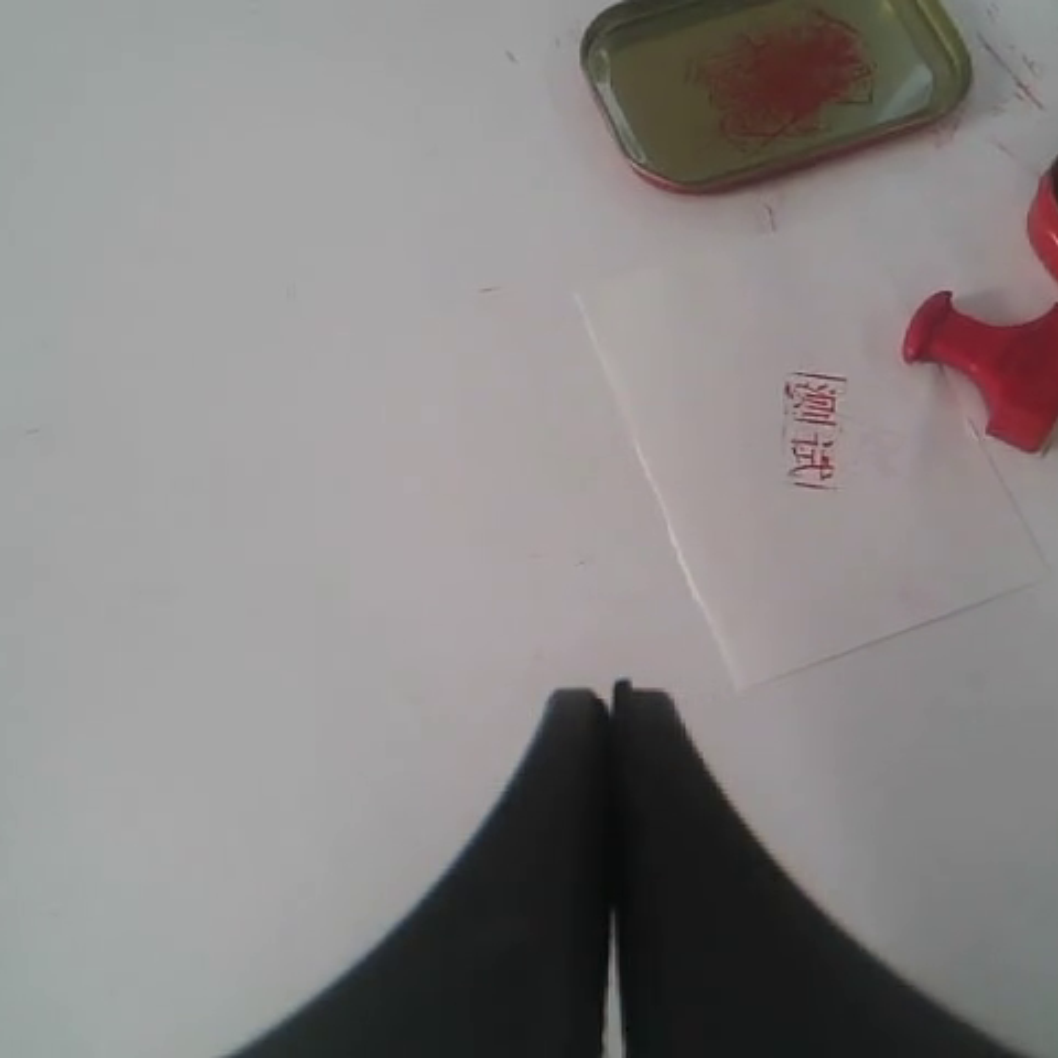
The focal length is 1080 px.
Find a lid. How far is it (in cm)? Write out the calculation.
Position in the image: (721, 93)
Edge pixels: (596, 95), (964, 95)
Size in pixels = 964 - 596 = 368 px
Actual size ≈ 13.0 cm
Distance = focal length · actual size / size in pixels = 1080 · 13.0 / 368 = 38.2 cm
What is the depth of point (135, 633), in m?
0.30
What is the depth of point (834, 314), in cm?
35.8
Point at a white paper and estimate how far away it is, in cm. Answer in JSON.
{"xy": [825, 545], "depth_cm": 32.6}
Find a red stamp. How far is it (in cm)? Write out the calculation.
Position in the image: (814, 395)
Edge pixels: (785, 430), (840, 430)
Size in pixels = 840 - 785 = 55 px
Actual size ≈ 1.7 cm
Distance = focal length · actual size / size in pixels = 1080 · 1.7 / 55 = 33.4 cm
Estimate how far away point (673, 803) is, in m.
0.09
